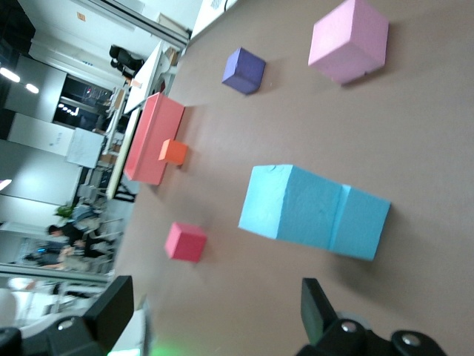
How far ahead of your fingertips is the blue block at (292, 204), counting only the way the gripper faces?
Something like 74 mm.

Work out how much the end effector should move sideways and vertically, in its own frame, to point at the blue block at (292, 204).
You'd move 55 mm to the right and 31 mm up.

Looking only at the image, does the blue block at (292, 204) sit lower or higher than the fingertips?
In the image, the blue block at (292, 204) appears higher than the fingertips.

